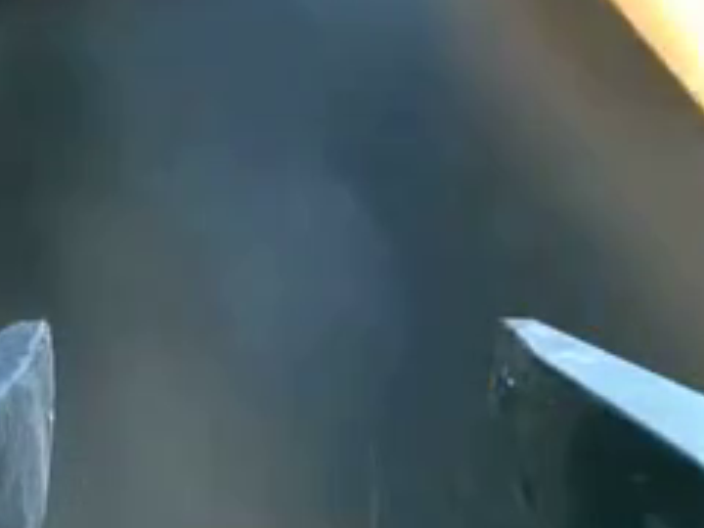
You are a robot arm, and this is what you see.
Prompt: Depth estimate for pixel (602, 379), please.
A. 19 centimeters
B. 9 centimeters
Response: B

Prompt: Please tell me the depth of pixel (151, 171) as seen from the camera.
A. 26 centimeters
B. 18 centimeters
Response: A

Prompt: How far off is pixel (591, 7) from whoever took this picture?
A. 5 centimeters
B. 9 centimeters
C. 28 centimeters
D. 16 centimeters
Response: C

Prompt: what depth is pixel (195, 130) at
A. 46 centimeters
B. 27 centimeters
C. 79 centimeters
Response: B

Prompt: Looking at this photo, what's the depth of pixel (520, 200)?
A. 14 centimeters
B. 25 centimeters
C. 4 centimeters
D. 7 centimeters
Response: B

Prompt: Tell me the distance between pixel (195, 130) and pixel (321, 350).
A. 13 centimeters
B. 8 centimeters
C. 33 centimeters
D. 20 centimeters
Response: B

Prompt: I'm trying to figure out if pixel (268, 57) or pixel (321, 350) is closer to the camera. Which?
A. pixel (268, 57)
B. pixel (321, 350)
Response: B

